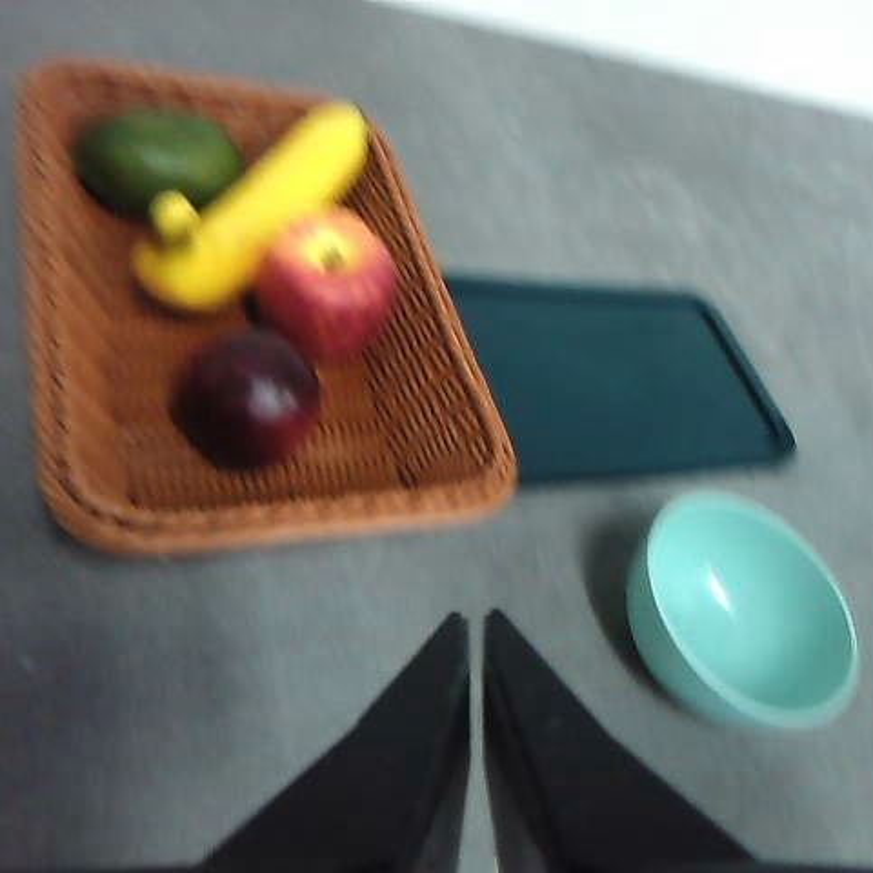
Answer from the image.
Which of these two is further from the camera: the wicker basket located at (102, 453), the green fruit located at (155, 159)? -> the green fruit
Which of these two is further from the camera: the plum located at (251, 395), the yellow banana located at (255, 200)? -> the yellow banana
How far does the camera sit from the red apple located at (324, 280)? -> approx. 39.0 centimetres
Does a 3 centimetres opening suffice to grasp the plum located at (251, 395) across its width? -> no
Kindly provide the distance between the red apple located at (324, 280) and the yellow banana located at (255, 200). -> approx. 7.2 centimetres
